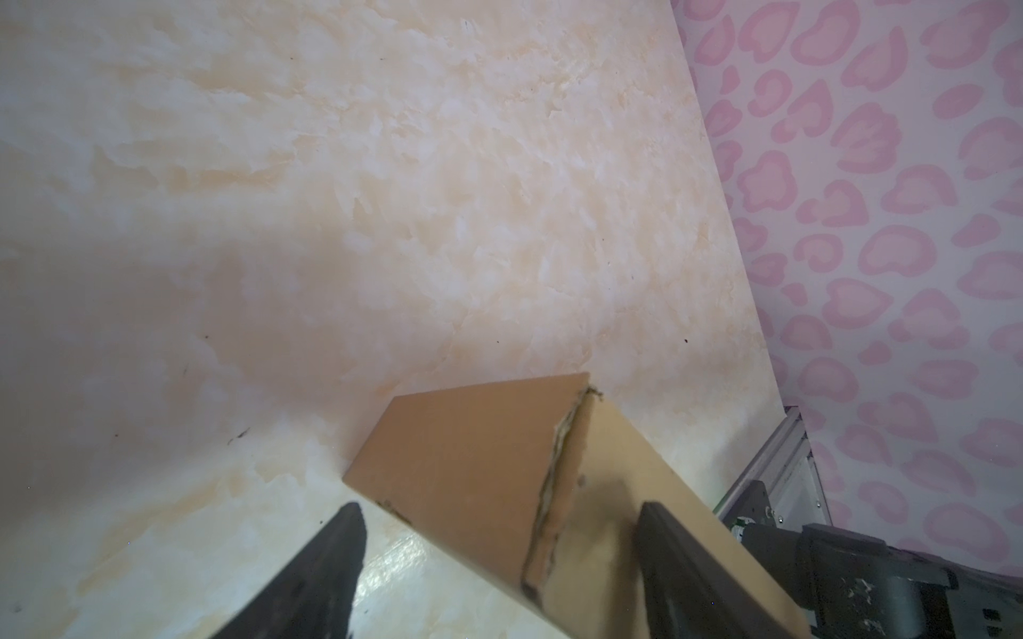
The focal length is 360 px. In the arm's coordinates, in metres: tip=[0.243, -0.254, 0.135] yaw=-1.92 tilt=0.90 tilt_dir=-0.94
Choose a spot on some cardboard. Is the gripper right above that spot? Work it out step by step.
Cardboard: pixel (520, 473)
Going straight down, the gripper lands at: (495, 526)
Error right in the image ≈ 0.003 m
Error up in the image ≈ 0.013 m
Image right, in the arm's axes = (cos(yaw), sin(yaw)) = (cos(-1.92), sin(-1.92)) = (-0.342, -0.940)
Image up, in the arm's axes = (-sin(yaw), cos(yaw)) = (0.940, -0.342)
Move = error right × image right + error up × image up = 0.003 × (-0.342, -0.940) + 0.013 × (0.940, -0.342) = (0.011, -0.007) m
Goal = tip + move = (0.243, -0.254) + (0.011, -0.007) = (0.254, -0.261) m
Length of the move = √(0.011² + (-0.007)²) = 0.013 m
Lined up (within 0.02 m)? 0.013 < 0.02, so yes
